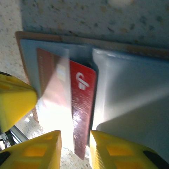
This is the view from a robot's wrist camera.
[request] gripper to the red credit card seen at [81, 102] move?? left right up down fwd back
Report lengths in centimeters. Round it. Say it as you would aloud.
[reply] right by zero centimetres, up by two centimetres, forward by one centimetre
